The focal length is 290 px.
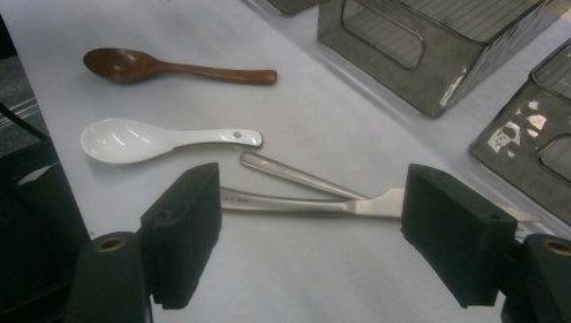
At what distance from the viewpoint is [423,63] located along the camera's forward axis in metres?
0.222

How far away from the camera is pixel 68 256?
0.722 feet

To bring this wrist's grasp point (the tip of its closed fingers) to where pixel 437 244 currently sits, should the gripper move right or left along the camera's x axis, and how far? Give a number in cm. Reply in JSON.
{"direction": "right", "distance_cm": 3.4}

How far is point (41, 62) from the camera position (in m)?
0.296

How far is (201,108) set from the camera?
0.261 metres

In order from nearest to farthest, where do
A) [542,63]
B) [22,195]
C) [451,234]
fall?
[451,234]
[542,63]
[22,195]

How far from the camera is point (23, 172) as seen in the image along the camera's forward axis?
358mm

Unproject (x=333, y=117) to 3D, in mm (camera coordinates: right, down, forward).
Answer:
(41, -38, 253)

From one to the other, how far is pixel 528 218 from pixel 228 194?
0.211 metres

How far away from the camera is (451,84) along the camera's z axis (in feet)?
0.710

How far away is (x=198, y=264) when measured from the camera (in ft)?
0.257

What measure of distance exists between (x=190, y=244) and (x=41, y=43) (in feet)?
1.209

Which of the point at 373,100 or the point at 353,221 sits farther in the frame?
the point at 373,100

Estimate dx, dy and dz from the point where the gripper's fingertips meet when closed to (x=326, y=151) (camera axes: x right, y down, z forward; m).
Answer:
(0.024, -0.015, 0.123)

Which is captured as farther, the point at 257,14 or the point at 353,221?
the point at 257,14

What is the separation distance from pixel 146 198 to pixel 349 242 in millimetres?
149

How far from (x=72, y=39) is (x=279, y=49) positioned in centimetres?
22.6

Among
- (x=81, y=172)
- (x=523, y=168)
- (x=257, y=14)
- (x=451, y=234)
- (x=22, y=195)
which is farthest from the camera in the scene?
(x=257, y=14)

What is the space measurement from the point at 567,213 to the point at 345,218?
0.478ft

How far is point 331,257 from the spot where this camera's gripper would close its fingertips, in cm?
10.0

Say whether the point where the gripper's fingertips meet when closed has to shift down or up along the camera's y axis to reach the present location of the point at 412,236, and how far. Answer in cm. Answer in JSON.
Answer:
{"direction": "down", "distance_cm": 1.8}

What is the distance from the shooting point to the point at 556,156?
182 mm

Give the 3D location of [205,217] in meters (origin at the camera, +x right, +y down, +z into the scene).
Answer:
(-0.023, 0.016, 0.084)

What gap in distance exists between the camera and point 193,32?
318mm

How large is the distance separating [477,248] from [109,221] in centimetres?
22.0

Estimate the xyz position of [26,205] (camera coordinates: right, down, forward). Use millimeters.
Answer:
(-223, 37, 250)

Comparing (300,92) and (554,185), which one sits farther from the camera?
(300,92)
